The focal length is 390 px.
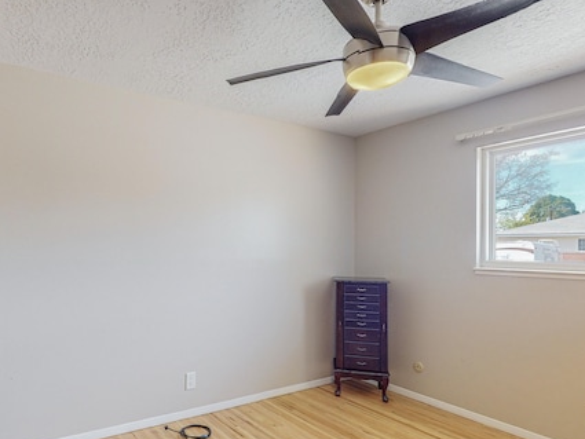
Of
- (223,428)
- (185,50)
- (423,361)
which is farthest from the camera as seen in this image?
(423,361)

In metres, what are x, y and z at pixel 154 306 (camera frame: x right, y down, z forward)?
(-1.00, 0.63, 2.70)

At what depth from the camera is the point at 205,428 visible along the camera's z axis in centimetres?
265

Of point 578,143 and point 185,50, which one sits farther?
point 578,143

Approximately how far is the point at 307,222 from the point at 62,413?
2.48 m

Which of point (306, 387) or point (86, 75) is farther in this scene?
point (306, 387)

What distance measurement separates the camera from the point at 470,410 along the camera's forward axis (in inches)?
123

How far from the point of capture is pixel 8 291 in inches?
83.3

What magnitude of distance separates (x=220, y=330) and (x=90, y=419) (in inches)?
43.7

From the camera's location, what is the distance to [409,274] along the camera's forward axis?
3611 millimetres

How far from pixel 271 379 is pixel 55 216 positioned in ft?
7.22

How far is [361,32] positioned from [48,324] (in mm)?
2335

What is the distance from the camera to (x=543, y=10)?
2.07m

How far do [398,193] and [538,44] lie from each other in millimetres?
1571

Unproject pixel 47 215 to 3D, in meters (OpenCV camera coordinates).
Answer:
(-1.54, -0.03, 2.28)

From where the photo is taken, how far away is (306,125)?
147 inches

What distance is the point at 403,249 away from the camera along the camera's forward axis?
3.67 metres

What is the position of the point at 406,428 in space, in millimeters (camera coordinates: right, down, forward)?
(807, 1516, 2866)

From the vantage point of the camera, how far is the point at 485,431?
2911mm

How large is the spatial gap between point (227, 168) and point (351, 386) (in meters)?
2.33

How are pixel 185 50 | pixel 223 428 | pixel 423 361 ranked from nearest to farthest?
pixel 185 50 < pixel 223 428 < pixel 423 361

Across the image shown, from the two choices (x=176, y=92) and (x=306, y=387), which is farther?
(x=306, y=387)

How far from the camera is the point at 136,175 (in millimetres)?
2672
